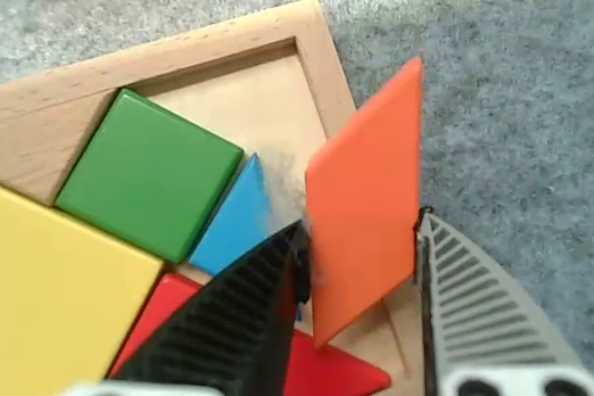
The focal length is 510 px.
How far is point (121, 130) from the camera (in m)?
0.134
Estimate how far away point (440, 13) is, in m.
0.159
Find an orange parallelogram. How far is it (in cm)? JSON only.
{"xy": [361, 176], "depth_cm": 12.2}
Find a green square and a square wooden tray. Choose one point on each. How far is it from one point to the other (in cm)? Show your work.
Green square: pixel (148, 179), depth ≈ 13.4 cm
Square wooden tray: pixel (257, 79), depth ≈ 14.8 cm
Offset in the image plane ≈ 3.8 cm
Depth offset = 14.8 - 13.4 = 1.4 cm
Straight-line distance = √(offset in the image plane² + depth offset²) = √(3.8² + 1.4²) = 4.0 cm
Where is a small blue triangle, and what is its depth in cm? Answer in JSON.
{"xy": [239, 227], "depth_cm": 13.7}
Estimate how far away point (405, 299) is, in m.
0.143
